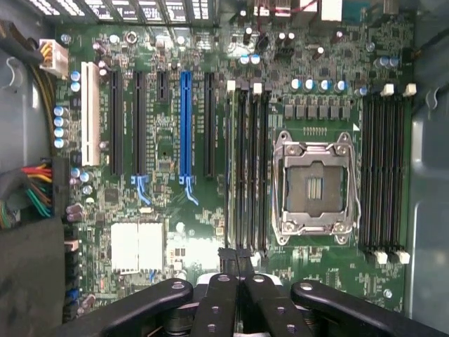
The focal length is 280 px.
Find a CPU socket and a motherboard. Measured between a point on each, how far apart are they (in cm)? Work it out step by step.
CPU socket: at (316, 201), depth ≈ 24.9 cm
Motherboard: at (253, 135), depth ≈ 24.6 cm
Offset across the image ≈ 8.2 cm
Depth offset = 24.9 - 24.6 = 0.3 cm
Total distance = sqrt(offset across the image^2 + depth offset^2) = sqrt(8.2^2 + 0.3^2) = 8.2 cm
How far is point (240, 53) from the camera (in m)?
0.244
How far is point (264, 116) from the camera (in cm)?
24.5
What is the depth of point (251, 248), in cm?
24.9
